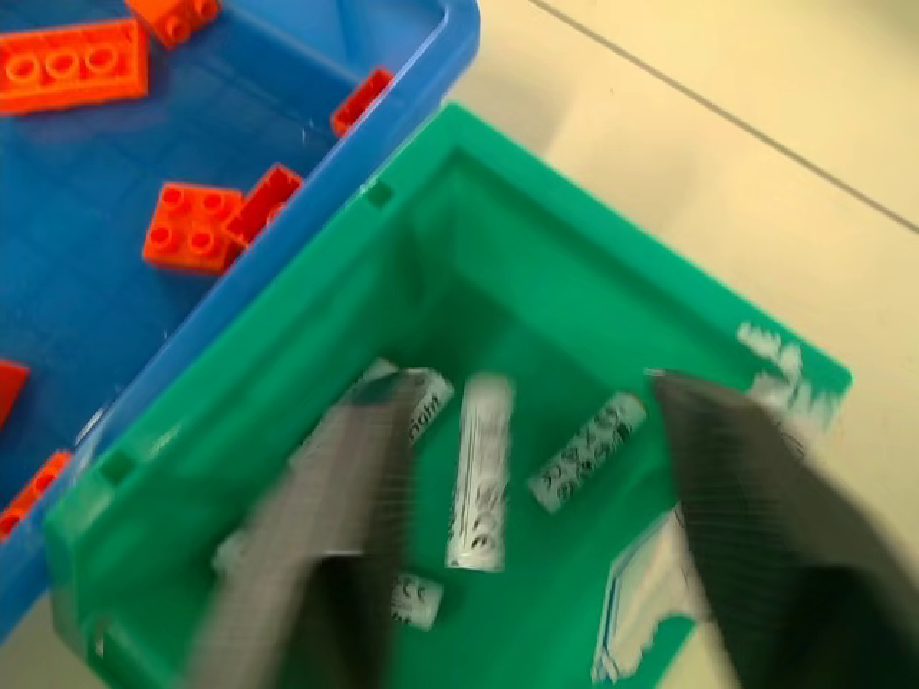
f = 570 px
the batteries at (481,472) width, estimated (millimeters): 16
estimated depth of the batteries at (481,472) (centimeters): 17
